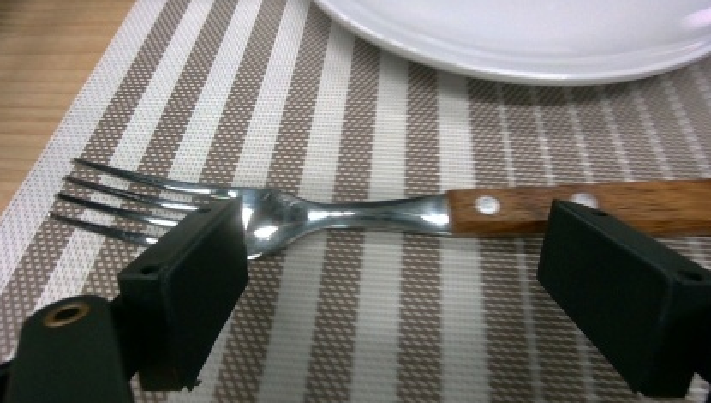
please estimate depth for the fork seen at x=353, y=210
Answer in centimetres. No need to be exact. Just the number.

11

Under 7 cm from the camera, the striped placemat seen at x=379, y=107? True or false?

false

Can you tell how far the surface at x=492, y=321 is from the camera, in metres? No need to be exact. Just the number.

0.10

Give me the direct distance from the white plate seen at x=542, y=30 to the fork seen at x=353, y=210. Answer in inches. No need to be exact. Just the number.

4

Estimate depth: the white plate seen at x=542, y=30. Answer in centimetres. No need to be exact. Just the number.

15

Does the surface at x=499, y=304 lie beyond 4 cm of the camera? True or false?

true

